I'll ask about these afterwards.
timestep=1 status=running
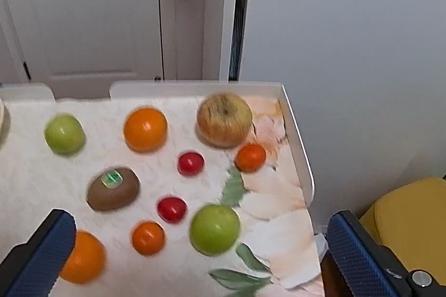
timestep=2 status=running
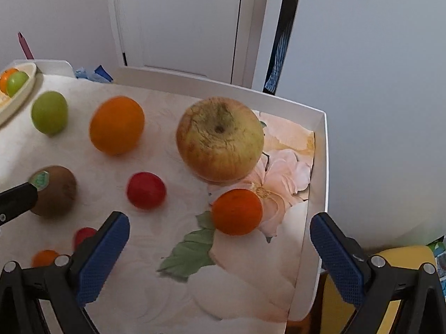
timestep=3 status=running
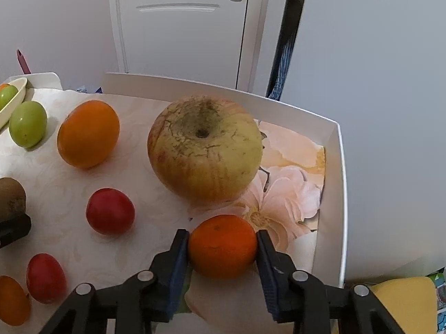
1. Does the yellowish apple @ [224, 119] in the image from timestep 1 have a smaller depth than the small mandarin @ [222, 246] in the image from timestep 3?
no
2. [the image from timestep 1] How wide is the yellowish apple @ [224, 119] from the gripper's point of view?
0.072 meters
